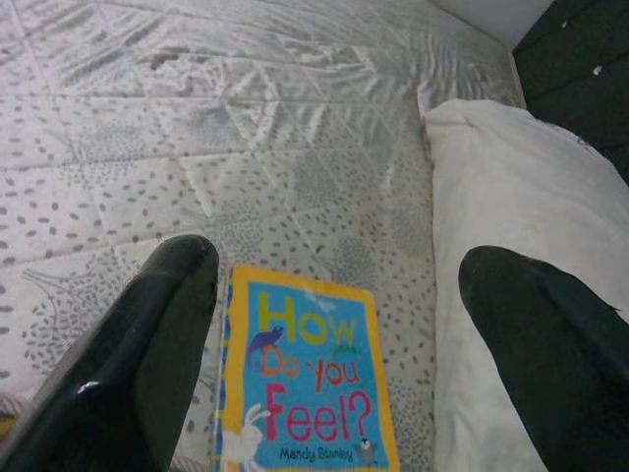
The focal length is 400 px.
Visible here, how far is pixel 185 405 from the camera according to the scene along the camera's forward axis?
82mm

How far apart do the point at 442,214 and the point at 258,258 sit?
0.27 meters

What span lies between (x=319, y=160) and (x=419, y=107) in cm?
34.5

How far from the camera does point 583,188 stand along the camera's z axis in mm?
491

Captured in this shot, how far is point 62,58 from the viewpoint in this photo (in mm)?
465

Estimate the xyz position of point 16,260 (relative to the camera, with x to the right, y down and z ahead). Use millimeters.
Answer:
(-248, 18, 320)

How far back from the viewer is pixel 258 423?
12.66 inches

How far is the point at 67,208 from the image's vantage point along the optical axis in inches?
14.27

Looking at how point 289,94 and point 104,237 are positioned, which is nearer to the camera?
point 104,237

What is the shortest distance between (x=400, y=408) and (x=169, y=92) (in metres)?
0.46

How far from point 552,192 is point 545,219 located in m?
0.05

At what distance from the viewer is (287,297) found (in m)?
0.40

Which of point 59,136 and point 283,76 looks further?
point 283,76

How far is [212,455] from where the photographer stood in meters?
0.30

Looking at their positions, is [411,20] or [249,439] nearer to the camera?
[249,439]

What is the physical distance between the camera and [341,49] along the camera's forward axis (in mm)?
795

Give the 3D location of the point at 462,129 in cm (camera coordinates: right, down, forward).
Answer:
(21.8, -16.7, 61.6)
